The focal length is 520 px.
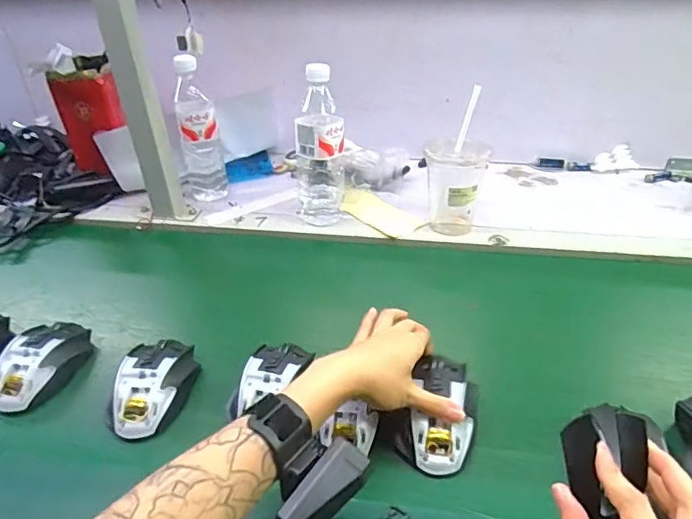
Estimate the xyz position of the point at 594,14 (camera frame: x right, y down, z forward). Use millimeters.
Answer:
(391, -386, 813)

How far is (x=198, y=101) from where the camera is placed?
0.798 m

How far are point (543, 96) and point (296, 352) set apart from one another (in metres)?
0.642

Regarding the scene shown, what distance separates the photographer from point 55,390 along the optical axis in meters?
0.545

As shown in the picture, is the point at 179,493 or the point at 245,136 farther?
the point at 245,136

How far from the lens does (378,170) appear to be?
855 mm

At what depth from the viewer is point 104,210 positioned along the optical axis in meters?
0.842

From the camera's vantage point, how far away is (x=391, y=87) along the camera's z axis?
922mm

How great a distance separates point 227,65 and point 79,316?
474 millimetres

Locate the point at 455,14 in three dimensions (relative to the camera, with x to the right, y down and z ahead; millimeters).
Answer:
(178, -399, 845)

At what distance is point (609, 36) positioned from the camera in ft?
2.711

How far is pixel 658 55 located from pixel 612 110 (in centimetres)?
10.2

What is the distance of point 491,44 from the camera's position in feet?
2.811

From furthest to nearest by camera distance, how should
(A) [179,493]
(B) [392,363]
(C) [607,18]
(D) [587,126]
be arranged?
(D) [587,126] → (C) [607,18] → (B) [392,363] → (A) [179,493]

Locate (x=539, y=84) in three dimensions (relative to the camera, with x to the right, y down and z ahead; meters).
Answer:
(0.329, -0.296, 0.878)

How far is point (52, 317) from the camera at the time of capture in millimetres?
638

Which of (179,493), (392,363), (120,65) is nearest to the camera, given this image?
(179,493)

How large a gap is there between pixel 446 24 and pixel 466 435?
67.7 centimetres

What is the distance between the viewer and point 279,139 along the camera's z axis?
3.179 ft

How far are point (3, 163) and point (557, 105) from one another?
963 millimetres

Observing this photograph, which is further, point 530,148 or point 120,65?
point 530,148

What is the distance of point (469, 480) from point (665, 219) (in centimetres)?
55.2

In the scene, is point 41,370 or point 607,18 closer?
point 41,370
